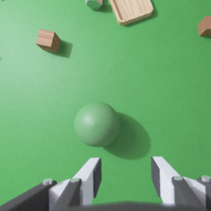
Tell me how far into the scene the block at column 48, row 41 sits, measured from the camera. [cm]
25.8
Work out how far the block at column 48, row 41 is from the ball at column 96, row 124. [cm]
16.0
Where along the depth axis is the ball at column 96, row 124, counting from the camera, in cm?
20.1
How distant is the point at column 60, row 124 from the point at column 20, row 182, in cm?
11.5
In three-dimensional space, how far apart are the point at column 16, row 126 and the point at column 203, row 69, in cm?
33.7
